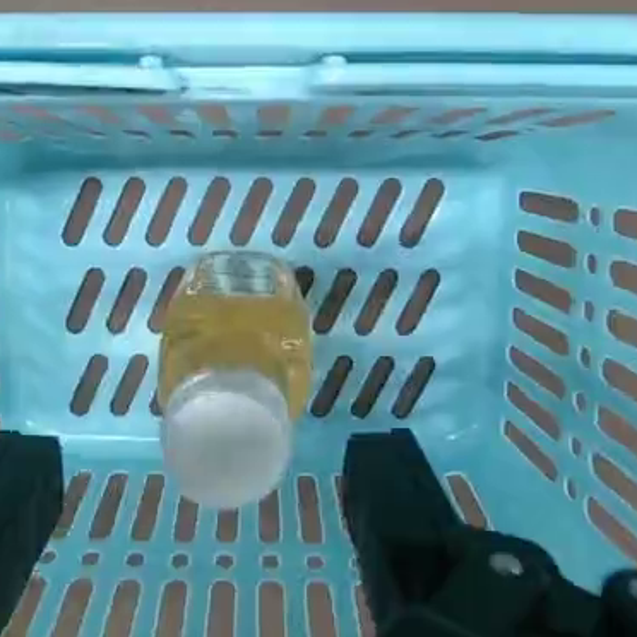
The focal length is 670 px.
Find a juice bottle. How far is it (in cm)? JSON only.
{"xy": [235, 339], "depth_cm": 23.5}
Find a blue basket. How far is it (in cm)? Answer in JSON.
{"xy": [524, 213], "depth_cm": 31.6}
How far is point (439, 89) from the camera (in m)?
0.17
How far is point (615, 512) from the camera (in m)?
0.25
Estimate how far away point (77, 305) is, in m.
0.35
